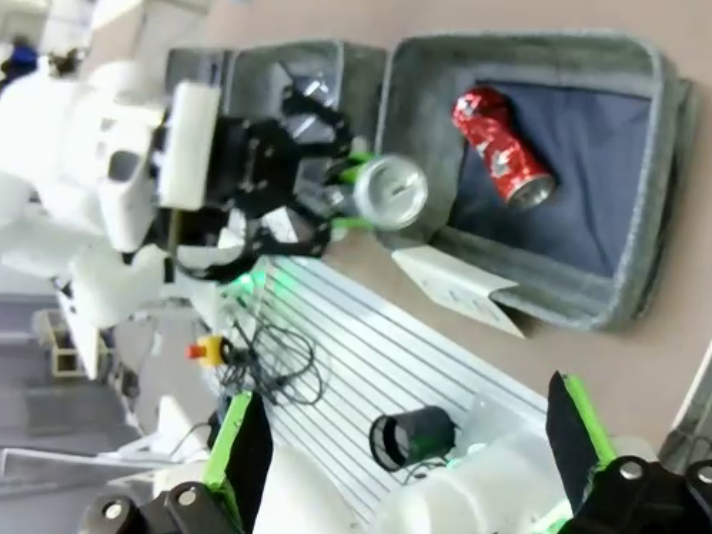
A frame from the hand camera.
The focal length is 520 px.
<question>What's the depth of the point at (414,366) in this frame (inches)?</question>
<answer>About 31.1 in.</answer>
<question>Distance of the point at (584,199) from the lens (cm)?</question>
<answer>It's 44.3 cm away.</answer>
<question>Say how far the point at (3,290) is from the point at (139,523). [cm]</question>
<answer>657.4 cm</answer>
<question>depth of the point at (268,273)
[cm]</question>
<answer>111.2 cm, roughly.</answer>
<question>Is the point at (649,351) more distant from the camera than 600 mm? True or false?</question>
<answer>False</answer>
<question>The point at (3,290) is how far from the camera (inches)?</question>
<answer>Roughly 204.4 in.</answer>
